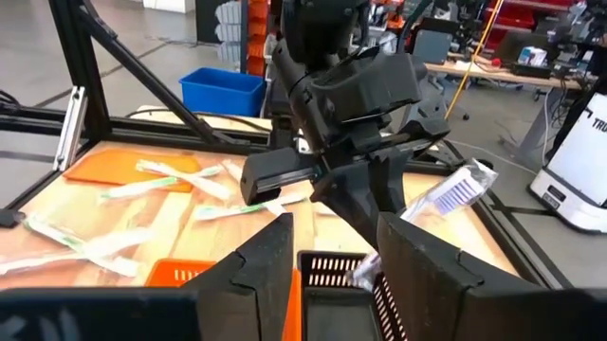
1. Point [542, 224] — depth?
77.6 inches
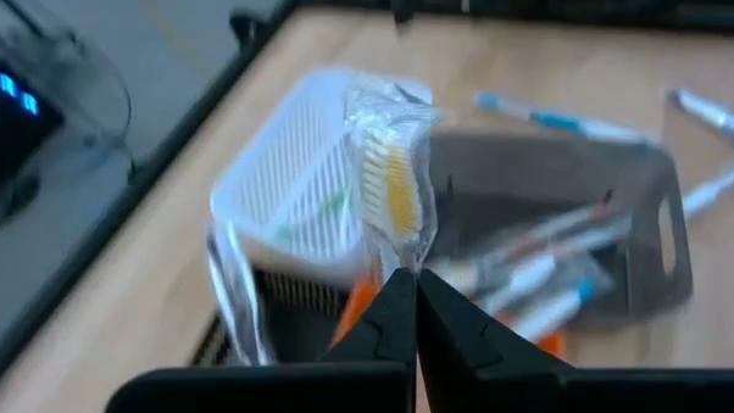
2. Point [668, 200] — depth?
11.5 inches
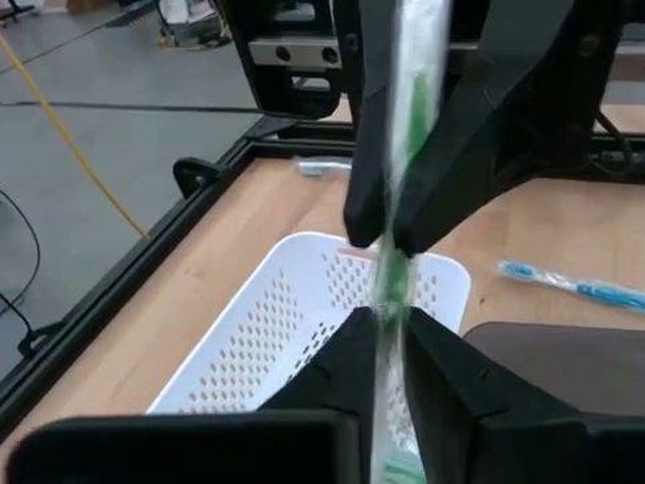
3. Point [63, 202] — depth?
93.5 inches
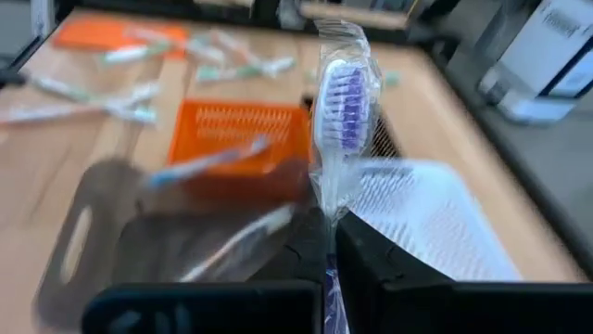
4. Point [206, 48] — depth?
21.3 inches
